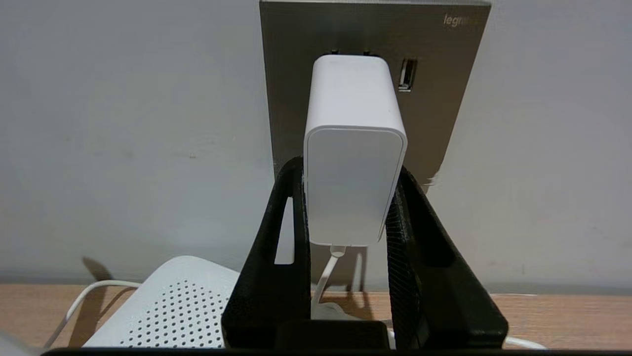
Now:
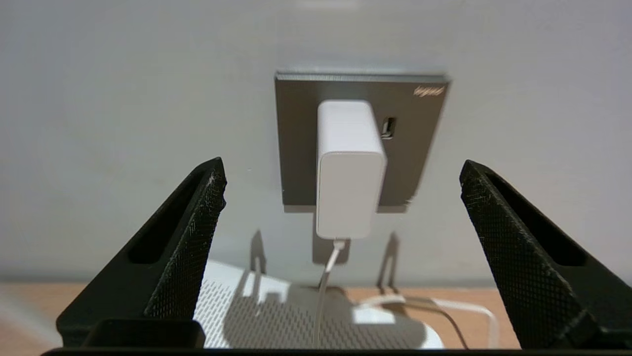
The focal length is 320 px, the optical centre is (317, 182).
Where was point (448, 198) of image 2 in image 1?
[480, 174]
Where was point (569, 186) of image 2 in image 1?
out of view
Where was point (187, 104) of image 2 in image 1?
[150, 45]
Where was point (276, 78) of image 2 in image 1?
[261, 1]
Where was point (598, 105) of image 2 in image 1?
out of view
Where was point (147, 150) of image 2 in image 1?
[104, 111]
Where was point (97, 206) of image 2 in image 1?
[49, 186]
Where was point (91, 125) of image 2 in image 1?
[28, 75]
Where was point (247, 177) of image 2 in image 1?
[230, 147]
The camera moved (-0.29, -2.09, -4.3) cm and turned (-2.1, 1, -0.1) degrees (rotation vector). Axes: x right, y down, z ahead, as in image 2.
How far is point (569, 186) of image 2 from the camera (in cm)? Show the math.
In image 1: out of view, so can't triangulate
Estimated depth ≈ 22.9 cm
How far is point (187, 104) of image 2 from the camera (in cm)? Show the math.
In image 1: (150, 45)
Lens distortion: small
Corrected for the turn = (150, 45) rotated by (2.1, -1, 0.1) degrees = (140, 29)
Parallax in y = 29 − 104 = -75 px
Pixels from centre = 29 − 182 = -153 px
Depth = (focal length × move down − pixels from centre × move ahead) ÷ parallax = (320 × (-2.09) − (-153) × (-4.3)) ÷ (-75) = (-668.8 − 657.9) ÷ (-75) = -1326.7 ÷ (-75) = 17.7 cm
